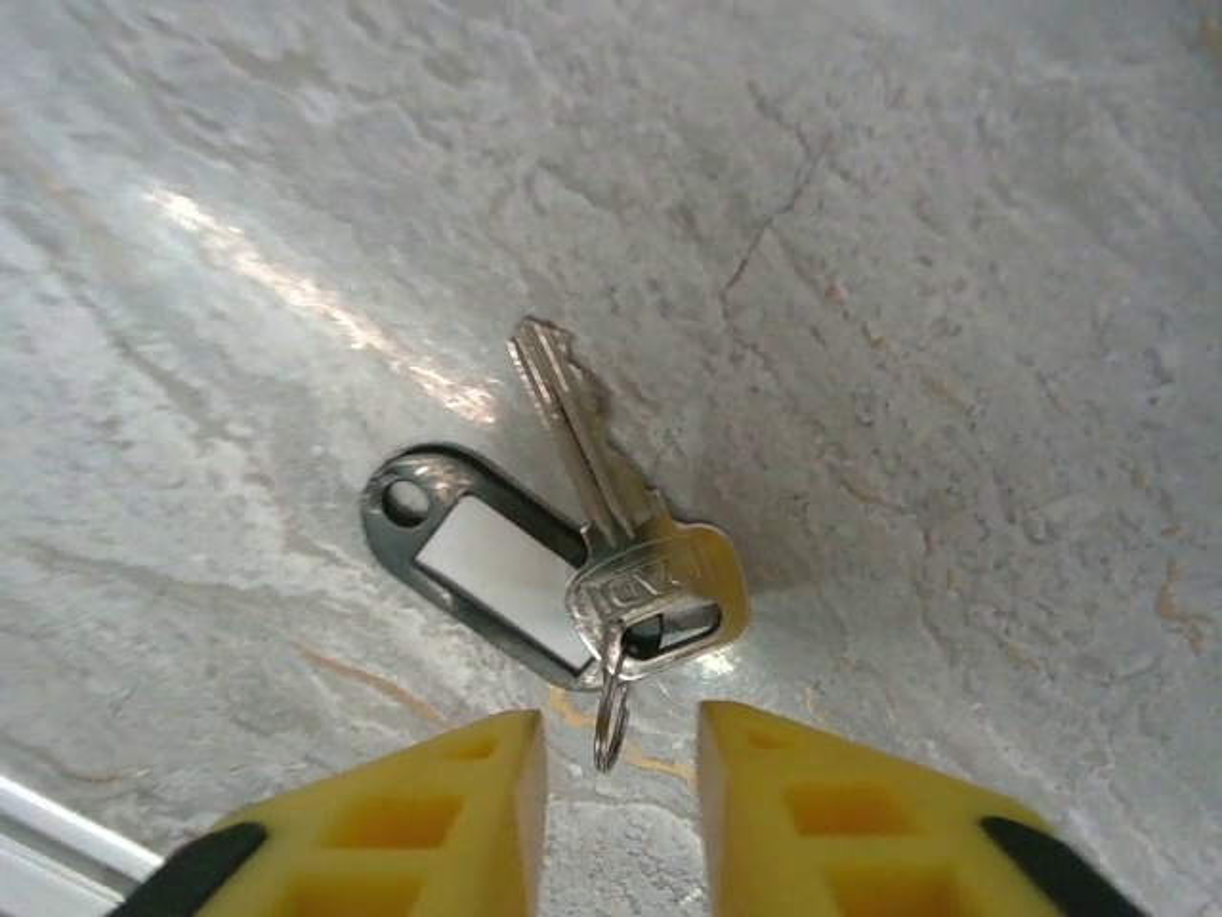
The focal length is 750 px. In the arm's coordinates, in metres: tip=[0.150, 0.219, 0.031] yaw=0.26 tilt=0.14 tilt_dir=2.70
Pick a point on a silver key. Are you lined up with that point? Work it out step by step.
Silver key: at (659, 568)
Going straight down, the gripper lands at: (632, 667)
Offset right in the image ~ 0.003 m
Offset up in the image ~ 0.017 m
Image right, in the arm's axes = (cos(yaw), sin(yaw)) = (cos(0.26), sin(0.26)) = (0.966, 0.257)
Image up, in the arm's axes = (-sin(yaw), cos(yaw)) = (-0.257, 0.966)
Move = offset right * image right + offset up * image up = 0.003 * (0.966, 0.257) + 0.017 * (-0.257, 0.966) = (-0.001, 0.017) m
New position = tip + move = (0.150, 0.219) + (-0.001, 0.017) = (0.149, 0.236) m
Distance to move = sqrt((-0.001)**2 + 0.017**2) = 0.017 m
Lined up (within 0.02 m)? 0.017 < 0.02, so yes
